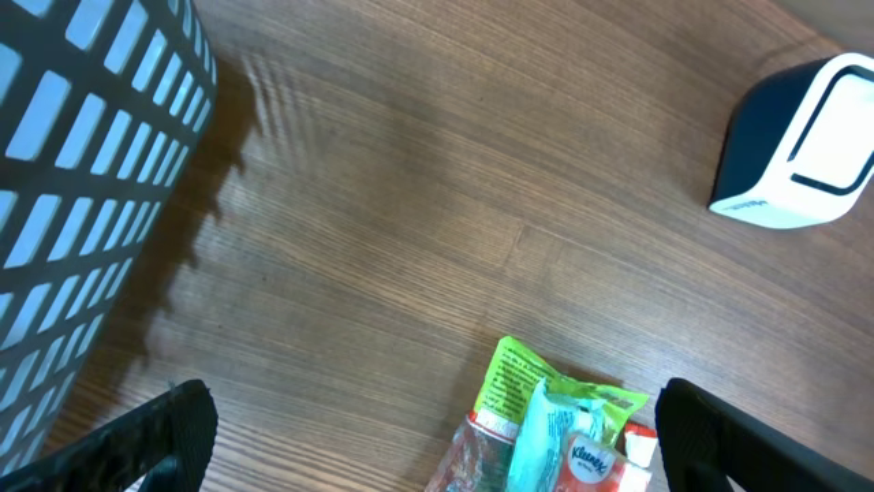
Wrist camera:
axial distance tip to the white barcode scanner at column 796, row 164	9.9 inches
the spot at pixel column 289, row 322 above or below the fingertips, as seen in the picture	above
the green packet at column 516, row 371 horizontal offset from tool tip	2.4 inches to the right
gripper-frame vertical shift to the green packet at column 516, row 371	6.3 inches down
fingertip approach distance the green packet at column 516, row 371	7.5 inches
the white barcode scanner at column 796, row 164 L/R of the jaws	right
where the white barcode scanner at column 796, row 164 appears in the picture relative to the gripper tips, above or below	above
